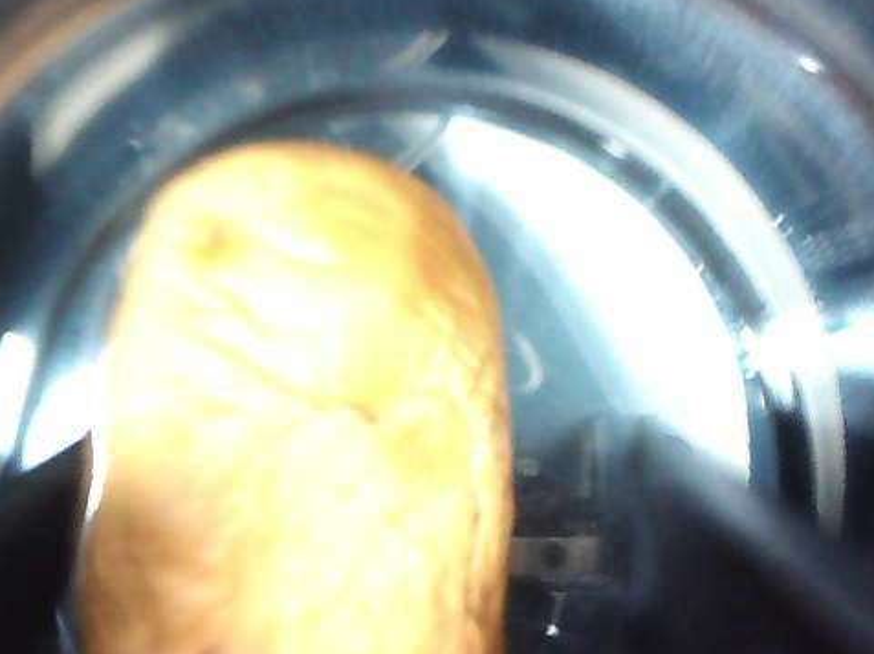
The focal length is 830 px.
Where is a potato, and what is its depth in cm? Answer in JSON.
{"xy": [299, 528], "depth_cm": 8.3}
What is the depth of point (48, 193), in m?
0.130
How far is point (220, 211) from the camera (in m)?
0.094
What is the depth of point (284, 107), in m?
0.137
